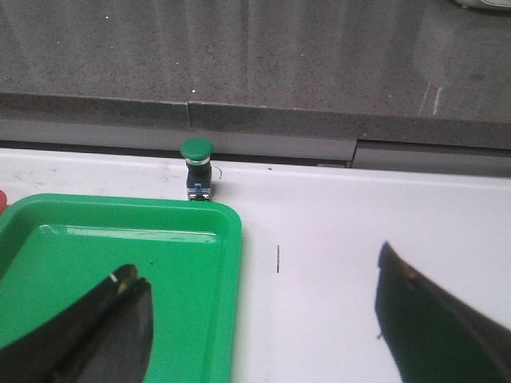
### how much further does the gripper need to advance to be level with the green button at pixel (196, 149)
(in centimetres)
about 34.1 cm

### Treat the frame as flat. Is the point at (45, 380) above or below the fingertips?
below

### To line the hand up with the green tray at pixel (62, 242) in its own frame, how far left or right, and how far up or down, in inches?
8.5 in left; 5.7 in down

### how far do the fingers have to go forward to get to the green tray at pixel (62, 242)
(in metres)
about 0.288 m

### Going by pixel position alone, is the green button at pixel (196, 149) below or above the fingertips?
above

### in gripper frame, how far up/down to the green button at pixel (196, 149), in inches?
2.1 in down

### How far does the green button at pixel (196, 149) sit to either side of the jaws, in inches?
2.8 in left

